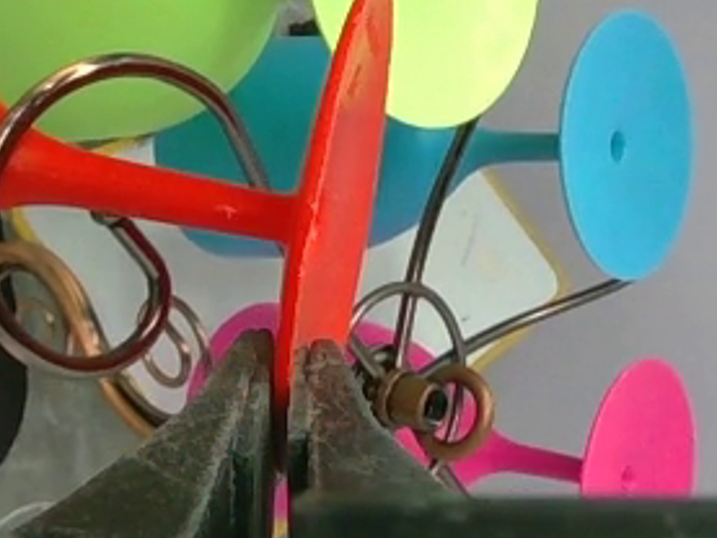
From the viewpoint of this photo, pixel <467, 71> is 0.23 m away.
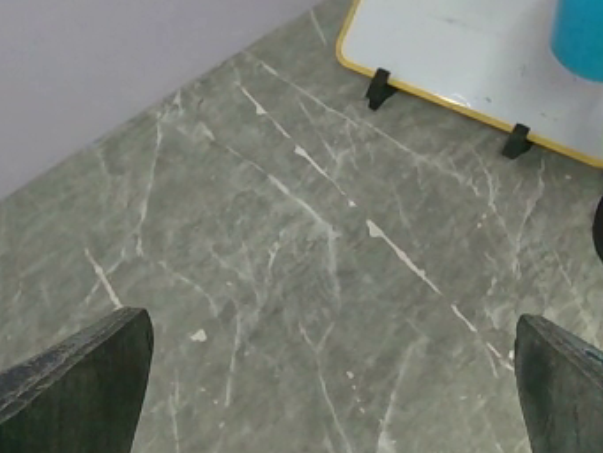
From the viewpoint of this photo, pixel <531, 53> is 0.61 m away.
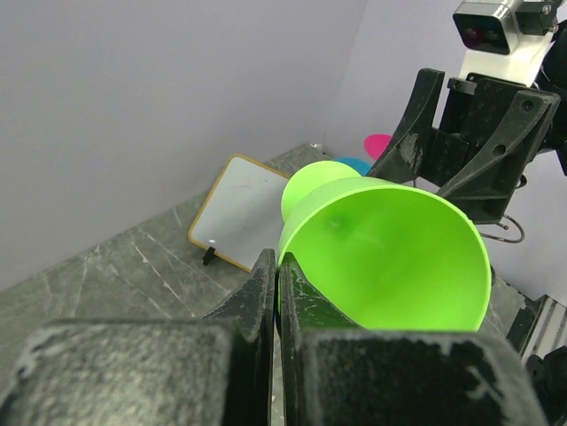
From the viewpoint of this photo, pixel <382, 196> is 0.17 m away.
